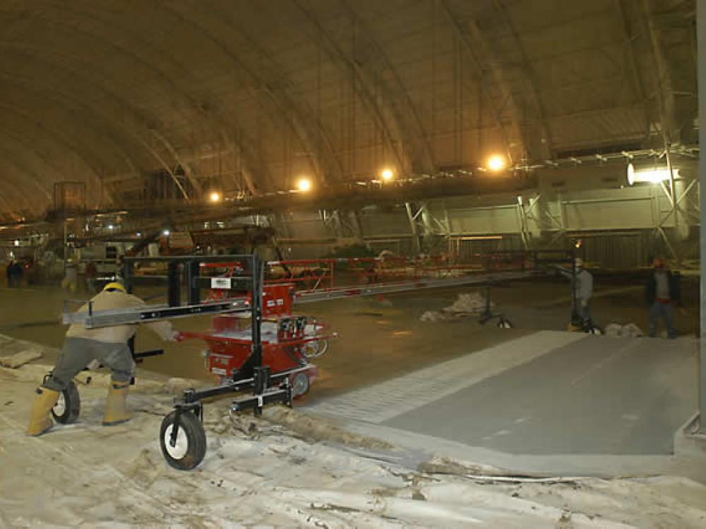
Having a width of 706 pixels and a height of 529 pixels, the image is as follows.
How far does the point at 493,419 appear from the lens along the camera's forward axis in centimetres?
585

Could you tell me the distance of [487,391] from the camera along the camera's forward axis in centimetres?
704

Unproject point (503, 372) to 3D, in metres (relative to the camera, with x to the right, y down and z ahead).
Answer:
(2.26, 1.61, 8.07)

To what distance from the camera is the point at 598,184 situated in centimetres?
2139

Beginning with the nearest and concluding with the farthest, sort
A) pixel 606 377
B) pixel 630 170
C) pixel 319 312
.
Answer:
pixel 606 377 → pixel 319 312 → pixel 630 170

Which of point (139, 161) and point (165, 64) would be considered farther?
point (139, 161)

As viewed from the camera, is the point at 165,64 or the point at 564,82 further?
the point at 165,64

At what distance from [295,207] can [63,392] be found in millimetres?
20170

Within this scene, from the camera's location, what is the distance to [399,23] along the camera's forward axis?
24422 millimetres

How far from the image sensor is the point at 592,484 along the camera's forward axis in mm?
3916

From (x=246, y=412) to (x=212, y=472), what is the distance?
5.11ft

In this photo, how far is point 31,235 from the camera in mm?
39562

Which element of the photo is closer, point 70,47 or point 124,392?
point 124,392

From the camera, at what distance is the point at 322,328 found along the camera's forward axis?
685cm

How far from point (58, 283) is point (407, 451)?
2904cm

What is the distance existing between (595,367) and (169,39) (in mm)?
28487

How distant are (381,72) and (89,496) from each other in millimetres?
26066

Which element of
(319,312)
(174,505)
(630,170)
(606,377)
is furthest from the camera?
(630,170)

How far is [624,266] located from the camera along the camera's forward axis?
24859 mm

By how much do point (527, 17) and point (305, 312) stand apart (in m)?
15.3

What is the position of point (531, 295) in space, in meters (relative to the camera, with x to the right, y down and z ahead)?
(6.79, 1.19, 20.45)

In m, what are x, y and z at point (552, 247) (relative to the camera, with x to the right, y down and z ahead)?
(9.92, -0.86, 26.81)

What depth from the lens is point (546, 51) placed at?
74.8 feet
